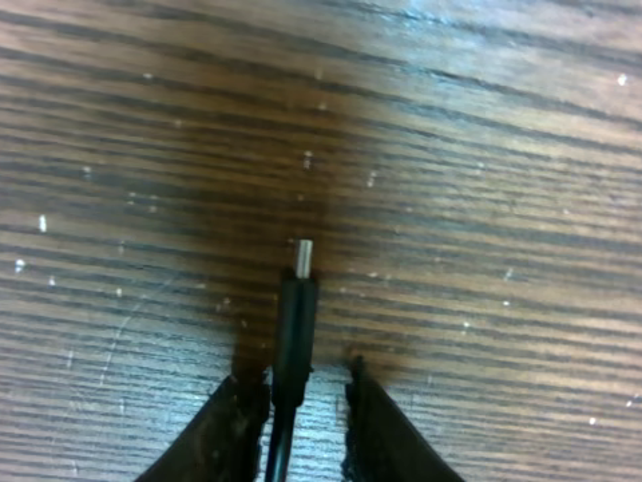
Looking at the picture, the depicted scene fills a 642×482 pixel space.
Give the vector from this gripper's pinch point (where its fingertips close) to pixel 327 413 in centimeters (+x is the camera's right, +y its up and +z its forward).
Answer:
(0.4, -0.6, 0.6)

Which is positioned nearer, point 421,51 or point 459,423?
point 421,51

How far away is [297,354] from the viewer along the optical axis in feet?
0.292

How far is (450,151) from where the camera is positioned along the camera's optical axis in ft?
0.275

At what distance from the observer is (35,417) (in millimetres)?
99

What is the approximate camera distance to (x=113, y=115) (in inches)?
3.12

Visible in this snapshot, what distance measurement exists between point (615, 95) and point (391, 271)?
54 mm

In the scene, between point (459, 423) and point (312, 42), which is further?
point (459, 423)

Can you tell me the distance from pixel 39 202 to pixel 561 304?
4.36 inches

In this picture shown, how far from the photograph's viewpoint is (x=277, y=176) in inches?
3.30

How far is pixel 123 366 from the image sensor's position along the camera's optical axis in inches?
3.76

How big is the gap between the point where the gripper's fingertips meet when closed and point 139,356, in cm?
3.9

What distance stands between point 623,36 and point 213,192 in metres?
0.081

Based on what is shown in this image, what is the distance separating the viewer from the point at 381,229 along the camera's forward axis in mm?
88

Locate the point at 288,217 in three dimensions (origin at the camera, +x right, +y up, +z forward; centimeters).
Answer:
(-0.7, 0.5, 8.7)

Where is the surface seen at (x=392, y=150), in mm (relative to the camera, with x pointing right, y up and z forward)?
(14, 17, 83)

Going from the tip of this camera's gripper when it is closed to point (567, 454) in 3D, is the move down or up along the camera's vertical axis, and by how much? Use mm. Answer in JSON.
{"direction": "down", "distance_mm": 19}

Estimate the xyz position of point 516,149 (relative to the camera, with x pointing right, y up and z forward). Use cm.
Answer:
(3.8, 1.8, 8.4)

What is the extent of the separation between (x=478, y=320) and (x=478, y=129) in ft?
0.134

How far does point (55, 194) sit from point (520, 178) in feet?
0.302

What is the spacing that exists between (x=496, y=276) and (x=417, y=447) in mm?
44

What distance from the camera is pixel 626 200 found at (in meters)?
0.088

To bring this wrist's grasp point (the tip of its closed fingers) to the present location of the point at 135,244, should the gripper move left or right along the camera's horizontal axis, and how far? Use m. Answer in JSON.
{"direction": "left", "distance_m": 0.035}

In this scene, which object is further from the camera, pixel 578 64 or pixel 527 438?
pixel 527 438

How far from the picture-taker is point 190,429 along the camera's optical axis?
0.217 feet
